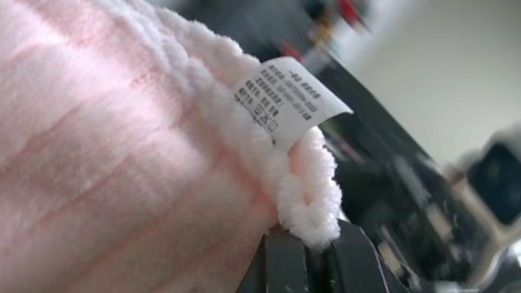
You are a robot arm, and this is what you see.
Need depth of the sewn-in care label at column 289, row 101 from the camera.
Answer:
102 mm.
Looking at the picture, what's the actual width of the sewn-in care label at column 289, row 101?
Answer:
18 mm.
